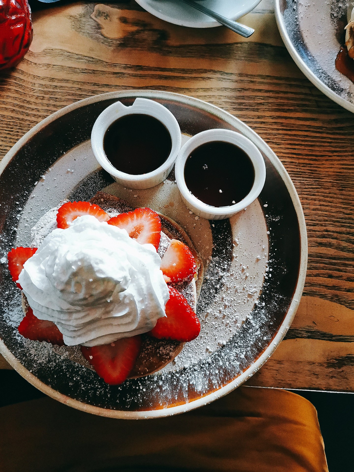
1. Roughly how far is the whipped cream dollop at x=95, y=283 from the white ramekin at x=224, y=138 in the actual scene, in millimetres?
~168 mm
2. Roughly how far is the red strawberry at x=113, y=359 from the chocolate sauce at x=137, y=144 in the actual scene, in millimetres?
~177 mm
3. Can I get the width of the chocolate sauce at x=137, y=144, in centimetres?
Probably around 5.8 cm.
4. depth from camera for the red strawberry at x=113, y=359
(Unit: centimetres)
It's about 33.1 cm away.
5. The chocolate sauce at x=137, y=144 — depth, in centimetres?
I'd say 36.7 cm.
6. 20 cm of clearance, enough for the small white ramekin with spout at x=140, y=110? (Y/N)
Y
